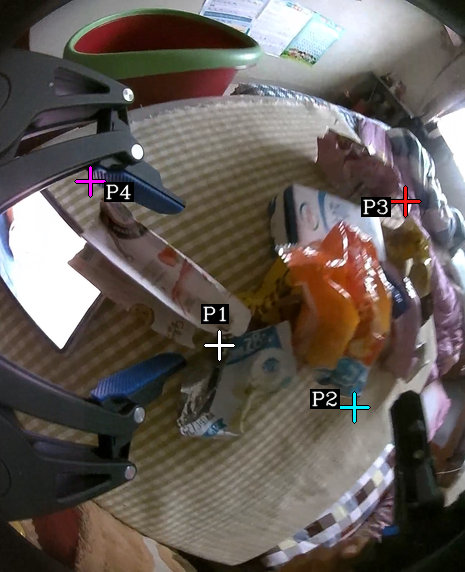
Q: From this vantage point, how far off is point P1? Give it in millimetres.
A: Close to 141 mm.
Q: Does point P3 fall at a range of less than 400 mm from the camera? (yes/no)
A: no
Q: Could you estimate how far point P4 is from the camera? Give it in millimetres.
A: It's roughly 118 mm from the lens.
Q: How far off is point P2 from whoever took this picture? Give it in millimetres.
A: The depth is 188 mm.
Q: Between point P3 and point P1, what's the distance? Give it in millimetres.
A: 1236 mm or so.
